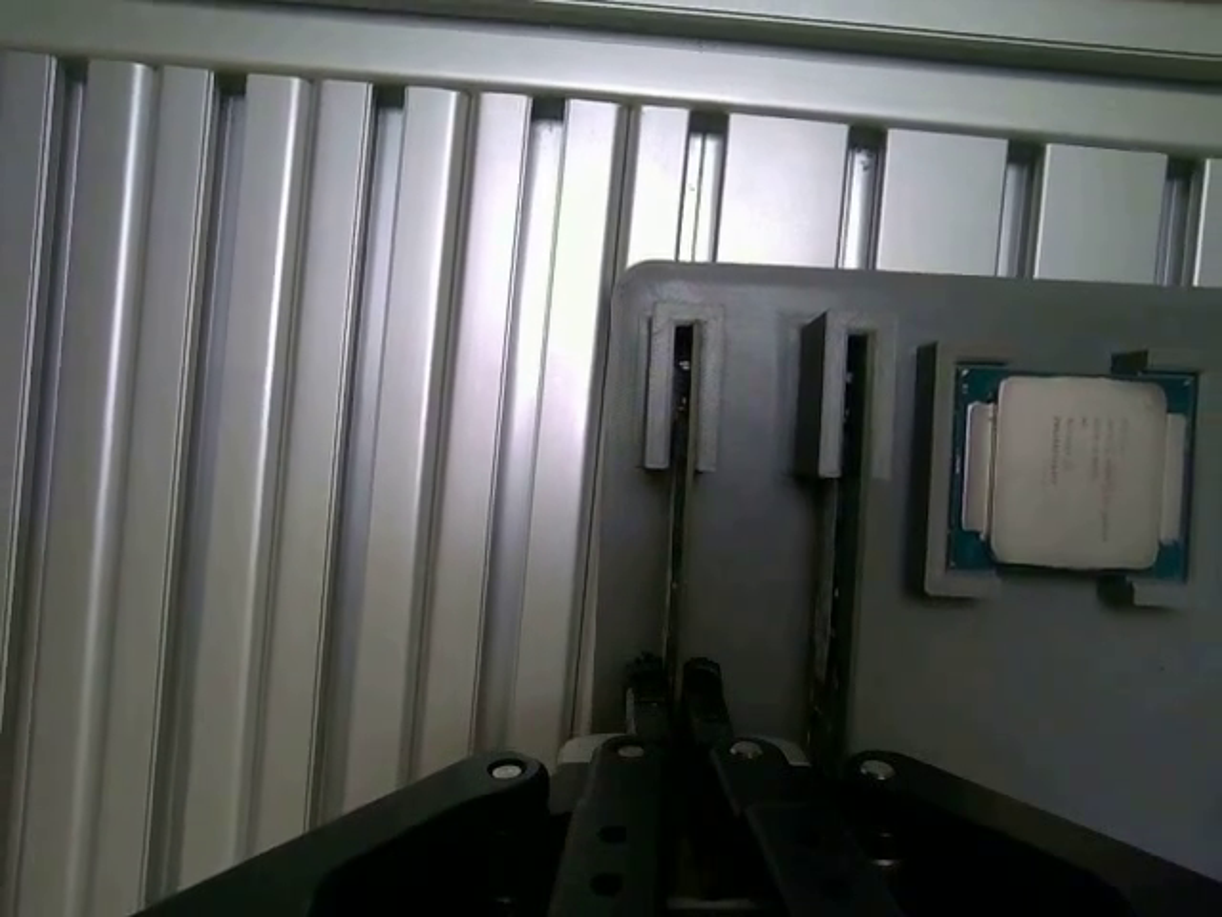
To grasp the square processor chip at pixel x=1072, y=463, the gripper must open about 5.3 cm.
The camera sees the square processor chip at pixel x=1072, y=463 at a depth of 17.1 cm.
